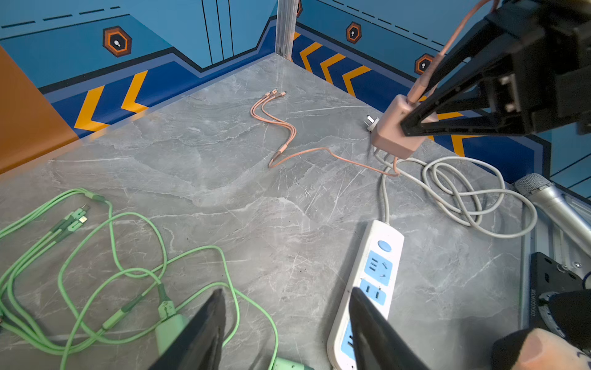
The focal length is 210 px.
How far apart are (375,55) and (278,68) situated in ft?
0.879

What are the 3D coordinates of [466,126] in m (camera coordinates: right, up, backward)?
(0.143, 0.041, -0.166)

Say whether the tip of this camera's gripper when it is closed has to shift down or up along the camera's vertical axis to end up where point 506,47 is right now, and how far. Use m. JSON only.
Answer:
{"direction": "up", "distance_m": 0.129}

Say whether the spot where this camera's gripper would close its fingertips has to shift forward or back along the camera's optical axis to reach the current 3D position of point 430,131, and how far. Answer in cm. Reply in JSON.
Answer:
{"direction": "forward", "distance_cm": 8.8}

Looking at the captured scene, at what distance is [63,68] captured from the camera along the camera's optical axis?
333 mm

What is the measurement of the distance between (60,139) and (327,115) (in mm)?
536

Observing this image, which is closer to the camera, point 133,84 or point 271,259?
point 271,259

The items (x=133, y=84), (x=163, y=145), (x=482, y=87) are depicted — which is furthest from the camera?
(x=133, y=84)

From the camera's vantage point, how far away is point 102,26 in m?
0.343

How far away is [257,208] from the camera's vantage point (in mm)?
344

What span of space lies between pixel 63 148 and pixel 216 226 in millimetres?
307

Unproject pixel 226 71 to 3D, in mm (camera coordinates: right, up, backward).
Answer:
(-179, 291, -591)

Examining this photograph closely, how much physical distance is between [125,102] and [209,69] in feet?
0.691

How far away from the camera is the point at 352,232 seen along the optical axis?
34.4 centimetres

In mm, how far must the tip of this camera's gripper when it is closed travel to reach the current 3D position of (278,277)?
208

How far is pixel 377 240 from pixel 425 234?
0.115 metres

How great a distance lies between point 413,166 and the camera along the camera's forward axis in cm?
45.0

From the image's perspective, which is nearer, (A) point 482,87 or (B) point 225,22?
(A) point 482,87

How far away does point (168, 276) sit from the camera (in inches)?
10.74

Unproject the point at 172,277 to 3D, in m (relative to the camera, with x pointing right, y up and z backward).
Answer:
(-0.153, -0.118, -0.272)

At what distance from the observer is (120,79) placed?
1.318ft

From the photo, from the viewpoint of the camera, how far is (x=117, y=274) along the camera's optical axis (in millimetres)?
260

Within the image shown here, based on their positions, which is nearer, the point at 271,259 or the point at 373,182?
the point at 271,259

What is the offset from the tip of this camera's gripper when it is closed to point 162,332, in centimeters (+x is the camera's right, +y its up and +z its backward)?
(-12.7, -9.2, -11.3)

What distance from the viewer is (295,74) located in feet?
1.975

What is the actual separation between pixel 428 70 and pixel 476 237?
1.116 ft

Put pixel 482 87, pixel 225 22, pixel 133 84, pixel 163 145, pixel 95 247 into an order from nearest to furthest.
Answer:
pixel 482 87, pixel 95 247, pixel 163 145, pixel 133 84, pixel 225 22
